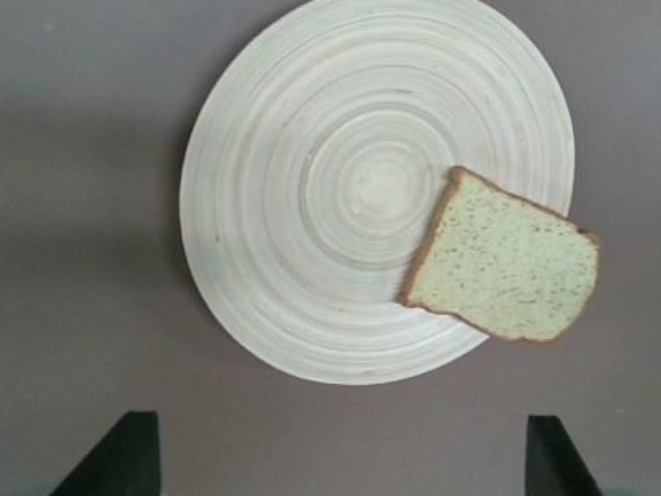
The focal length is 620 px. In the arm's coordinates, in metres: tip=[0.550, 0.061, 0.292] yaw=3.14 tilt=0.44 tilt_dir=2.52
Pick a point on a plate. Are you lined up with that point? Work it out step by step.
Plate: at (328, 137)
Spot straight below the gripper: (217, 161)
Gap right in the picture ≈ 0.080 m
Gap up in the picture ≈ 0.002 m
Picture right, in the arm's axes = (cos(yaw), sin(yaw)) = (cos(3.14), sin(3.14)) = (-1.000, 0.002)
Picture up, in the arm's axes = (-sin(yaw), cos(yaw)) = (-0.002, -1.000)
Move = gap right × picture right + gap up × picture up = 0.080 × (-1.000, 0.002) + 0.002 × (-0.002, -1.000) = (-0.080, -0.002) m
Goal = tip + move = (0.550, 0.061) + (-0.080, -0.002) = (0.470, 0.059) m
Length of the move = √((-0.080)² + (-0.002)²) = 0.080 m
Lined up (within 0.02 m)? 0.080 ≥ 0.02, so no
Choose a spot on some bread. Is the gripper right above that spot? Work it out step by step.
Bread: at (502, 264)
Spot straight below the gripper: (217, 161)
Gap right in the picture ≈ 0.204 m
Gap up in the picture ≈ -0.104 m
Picture right, in the arm's axes = (cos(yaw), sin(yaw)) = (cos(3.14), sin(3.14)) = (-1.000, 0.002)
Picture up, in the arm's axes = (-sin(yaw), cos(yaw)) = (-0.002, -1.000)
Move = gap right × picture right + gap up × picture up = 0.204 × (-1.000, 0.002) + (-0.104) × (-0.002, -1.000) = (-0.204, 0.104) m
Goal = tip + move = (0.550, 0.061) + (-0.204, 0.104) = (0.346, 0.165) m
Length of the move = √((-0.204)² + 0.104²) = 0.229 m
Lined up (within 0.02 m)? 0.229 ≥ 0.02, so no
